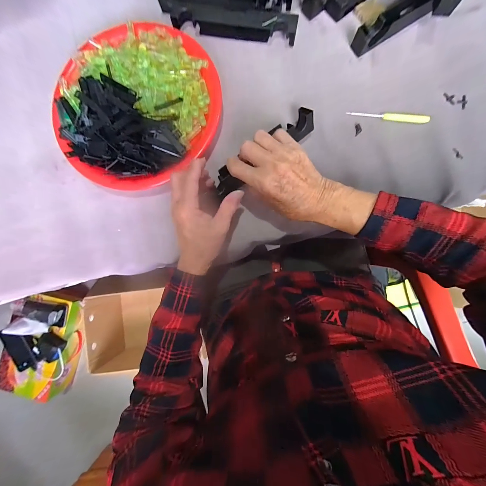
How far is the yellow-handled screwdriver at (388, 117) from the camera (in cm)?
32.9
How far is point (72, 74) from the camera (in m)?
0.304
